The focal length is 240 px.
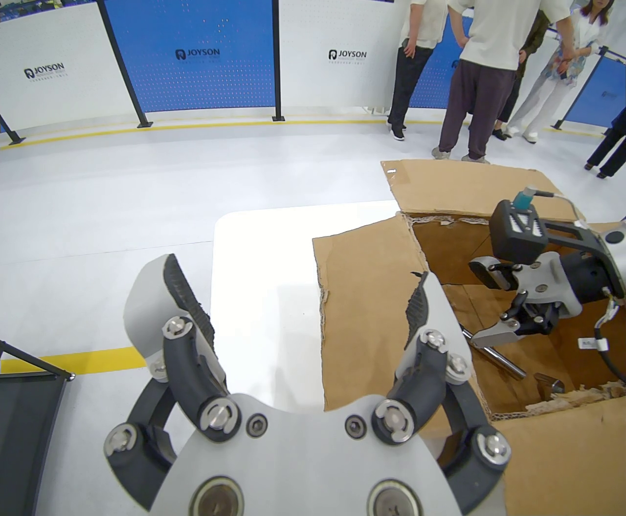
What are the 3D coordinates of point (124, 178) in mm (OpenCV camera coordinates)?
(-1426, -661, 1794)

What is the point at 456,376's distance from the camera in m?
0.076

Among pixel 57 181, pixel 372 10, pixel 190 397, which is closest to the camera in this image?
pixel 190 397

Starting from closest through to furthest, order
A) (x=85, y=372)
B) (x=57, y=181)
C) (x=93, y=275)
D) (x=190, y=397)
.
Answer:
(x=190, y=397), (x=85, y=372), (x=93, y=275), (x=57, y=181)

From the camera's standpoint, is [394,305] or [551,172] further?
[551,172]

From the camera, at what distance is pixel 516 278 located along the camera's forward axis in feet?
0.908

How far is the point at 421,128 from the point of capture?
2.766 m

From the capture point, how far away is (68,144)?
2.130 m

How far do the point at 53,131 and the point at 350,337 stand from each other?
12.316 feet

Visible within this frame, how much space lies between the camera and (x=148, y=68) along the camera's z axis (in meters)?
2.137

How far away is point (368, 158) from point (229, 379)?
2.316 m

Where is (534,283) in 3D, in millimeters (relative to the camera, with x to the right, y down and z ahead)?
(261, 24, 249)

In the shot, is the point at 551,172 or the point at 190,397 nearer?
the point at 190,397

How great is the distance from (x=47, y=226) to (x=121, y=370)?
125.3 centimetres

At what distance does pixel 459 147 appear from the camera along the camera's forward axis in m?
2.451

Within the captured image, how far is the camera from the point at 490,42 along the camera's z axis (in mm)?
1379

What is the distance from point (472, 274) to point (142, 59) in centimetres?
316.9

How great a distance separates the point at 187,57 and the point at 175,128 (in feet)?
2.213

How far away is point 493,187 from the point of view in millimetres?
337

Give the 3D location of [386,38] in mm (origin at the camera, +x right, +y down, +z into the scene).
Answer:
(863, -2315, 2278)

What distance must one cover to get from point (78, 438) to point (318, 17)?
133.84 inches

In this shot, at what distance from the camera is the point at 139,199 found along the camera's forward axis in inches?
64.56

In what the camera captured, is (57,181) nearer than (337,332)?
No
